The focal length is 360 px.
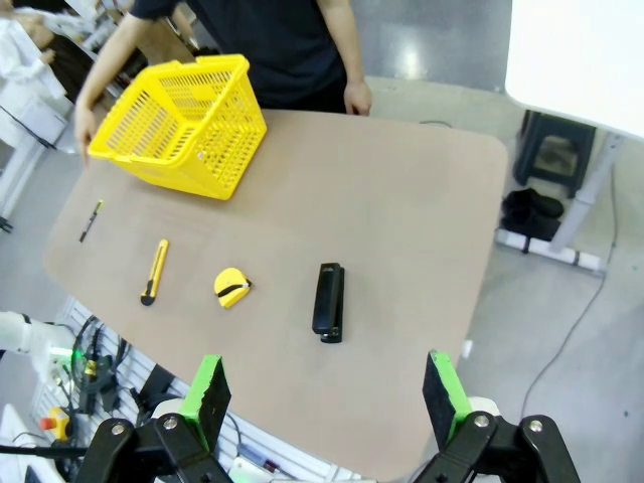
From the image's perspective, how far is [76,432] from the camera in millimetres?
774

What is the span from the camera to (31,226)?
2704 mm

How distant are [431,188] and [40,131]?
13.443ft

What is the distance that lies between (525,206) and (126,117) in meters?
1.437

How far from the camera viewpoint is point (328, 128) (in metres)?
0.708

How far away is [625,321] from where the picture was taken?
110.5cm

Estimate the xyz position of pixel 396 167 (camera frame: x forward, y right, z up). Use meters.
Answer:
(0.624, 0.132, 0.147)

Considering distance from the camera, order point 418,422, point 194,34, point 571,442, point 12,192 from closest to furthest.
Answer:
1. point 418,422
2. point 571,442
3. point 194,34
4. point 12,192

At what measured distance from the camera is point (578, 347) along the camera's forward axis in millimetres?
1154

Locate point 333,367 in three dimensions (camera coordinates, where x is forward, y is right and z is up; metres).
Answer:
(0.526, 0.017, -0.174)

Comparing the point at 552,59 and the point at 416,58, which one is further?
the point at 416,58

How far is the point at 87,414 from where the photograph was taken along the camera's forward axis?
785 mm

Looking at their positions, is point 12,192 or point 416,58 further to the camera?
point 12,192

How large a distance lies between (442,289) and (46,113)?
13.576 ft

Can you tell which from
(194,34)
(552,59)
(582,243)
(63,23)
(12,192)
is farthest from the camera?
(12,192)

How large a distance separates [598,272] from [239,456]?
1477 mm

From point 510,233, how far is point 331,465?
1175mm

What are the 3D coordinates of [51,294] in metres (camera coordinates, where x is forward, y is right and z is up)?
(2.221, -2.046, -0.329)

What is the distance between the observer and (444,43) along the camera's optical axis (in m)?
1.953

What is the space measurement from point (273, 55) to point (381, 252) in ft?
1.965

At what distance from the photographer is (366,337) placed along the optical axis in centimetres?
52.8

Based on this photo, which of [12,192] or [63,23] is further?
[12,192]

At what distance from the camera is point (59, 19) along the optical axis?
62.66 inches
